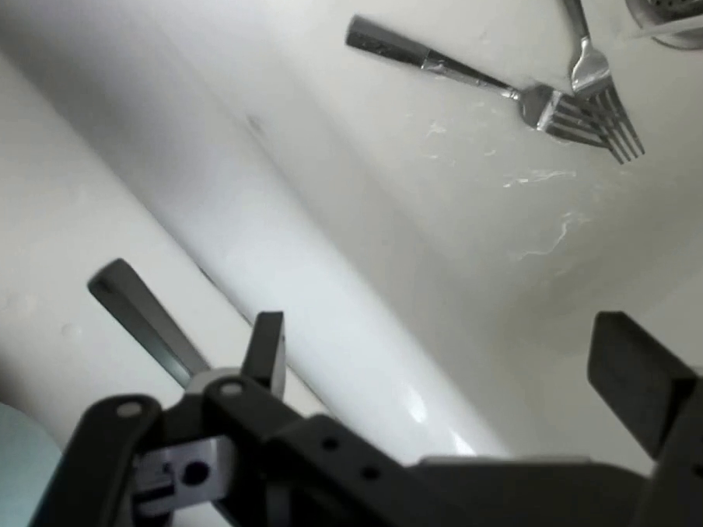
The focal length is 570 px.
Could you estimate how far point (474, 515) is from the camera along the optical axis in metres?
0.078

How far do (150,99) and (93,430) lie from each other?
0.412 feet

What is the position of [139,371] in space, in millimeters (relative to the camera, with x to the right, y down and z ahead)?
(-87, 44, 230)

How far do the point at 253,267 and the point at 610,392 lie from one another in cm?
12.1

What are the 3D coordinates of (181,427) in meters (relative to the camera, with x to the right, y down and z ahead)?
(-0.033, 0.032, 0.111)

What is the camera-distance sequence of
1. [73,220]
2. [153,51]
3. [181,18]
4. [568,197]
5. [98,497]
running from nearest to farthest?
[98,497], [153,51], [73,220], [181,18], [568,197]

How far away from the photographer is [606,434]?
0.351 metres

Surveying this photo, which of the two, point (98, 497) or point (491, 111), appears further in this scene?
point (491, 111)

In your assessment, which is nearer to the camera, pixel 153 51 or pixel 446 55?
pixel 153 51

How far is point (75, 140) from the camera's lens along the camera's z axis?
205 mm

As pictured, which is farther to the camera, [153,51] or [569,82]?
[569,82]

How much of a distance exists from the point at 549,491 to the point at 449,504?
0.90 inches

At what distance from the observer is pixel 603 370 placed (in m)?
0.155

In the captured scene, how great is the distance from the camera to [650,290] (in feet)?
1.301

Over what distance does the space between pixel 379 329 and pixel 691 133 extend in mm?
299

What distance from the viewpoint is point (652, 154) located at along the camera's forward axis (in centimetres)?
39.2

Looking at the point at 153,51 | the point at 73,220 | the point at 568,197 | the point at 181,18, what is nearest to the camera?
the point at 153,51

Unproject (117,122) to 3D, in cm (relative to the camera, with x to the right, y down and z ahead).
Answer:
(-7.9, -4.8, 19.1)

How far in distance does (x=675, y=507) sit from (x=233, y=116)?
0.579ft

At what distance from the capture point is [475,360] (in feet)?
1.229

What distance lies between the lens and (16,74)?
7.80 inches

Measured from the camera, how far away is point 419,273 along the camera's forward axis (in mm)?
367

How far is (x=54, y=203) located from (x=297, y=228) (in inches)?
3.65
